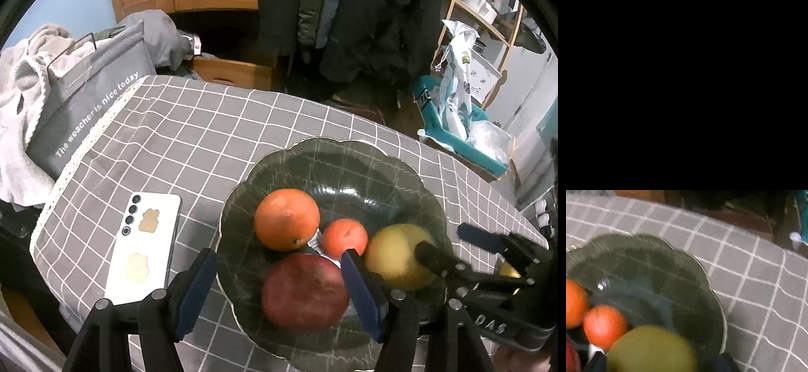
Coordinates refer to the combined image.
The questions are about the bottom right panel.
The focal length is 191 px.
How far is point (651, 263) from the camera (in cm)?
21.0
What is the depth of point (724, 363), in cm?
9.7
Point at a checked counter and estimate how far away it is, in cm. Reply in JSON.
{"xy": [793, 308], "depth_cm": 17.5}
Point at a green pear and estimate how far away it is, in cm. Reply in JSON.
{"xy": [652, 370], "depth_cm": 11.6}
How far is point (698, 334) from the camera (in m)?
0.170
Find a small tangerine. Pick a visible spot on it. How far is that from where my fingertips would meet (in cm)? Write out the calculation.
Where the fingertips would meet: pixel (663, 360), depth ≈ 12.9 cm
Small tangerine: pixel (605, 326), depth ≈ 17.9 cm
Forward = object depth − fingertip depth = 17.9 − 12.9 = 5.0 cm
Right of the fingertips ≈ -5.5 cm
Down from the fingertips ≈ -1.8 cm
Straight-line distance = √(forward² + right² + down²) = √(5.0² + (-5.5)² + (-1.8)²) = 7.6 cm
